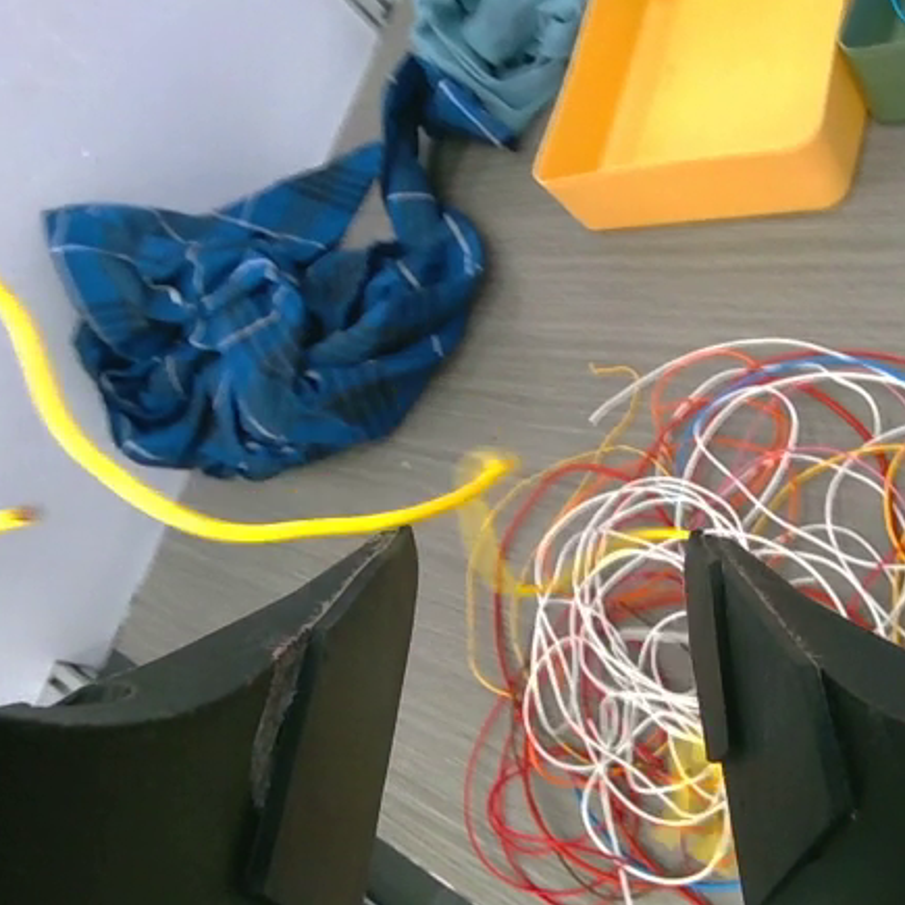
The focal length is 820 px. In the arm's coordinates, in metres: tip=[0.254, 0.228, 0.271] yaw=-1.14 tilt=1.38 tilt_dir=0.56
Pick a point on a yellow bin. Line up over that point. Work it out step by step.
Yellow bin: pixel (710, 105)
Going straight down, the gripper lands at: (903, 731)
Offset right in the image ≈ -0.046 m
Offset up in the image ≈ 0.382 m
Image right, in the arm's axes = (cos(yaw), sin(yaw)) = (cos(-1.14), sin(-1.14)) = (0.418, -0.909)
Image up, in the arm's axes = (-sin(yaw), cos(yaw)) = (0.909, 0.418)
Move = offset right × image right + offset up × image up = -0.046 × (0.418, -0.909) + 0.382 × (0.909, 0.418) = (0.328, 0.201) m
New position = tip + move = (0.254, 0.228) + (0.328, 0.201) = (0.582, 0.429) m
Length of the move = √(0.328² + 0.201²) = 0.385 m
Already lined up (within 0.02 m)? 0.385 ≥ 0.02, so no
